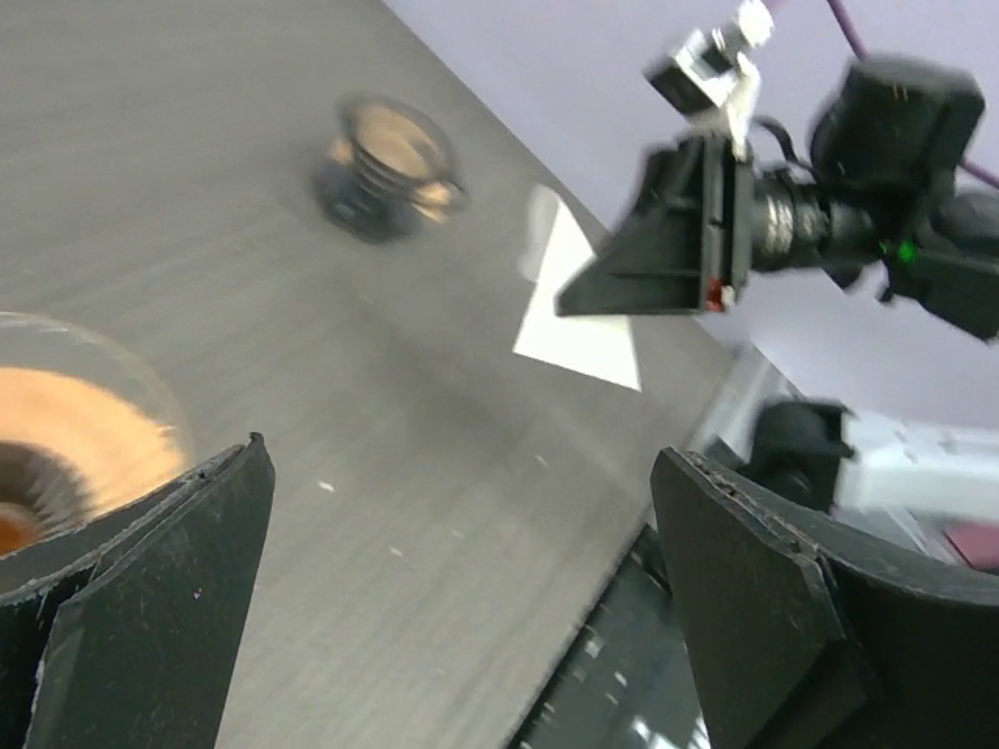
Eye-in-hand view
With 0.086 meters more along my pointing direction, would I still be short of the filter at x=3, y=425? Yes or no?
No

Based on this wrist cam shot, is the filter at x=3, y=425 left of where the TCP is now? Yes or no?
Yes

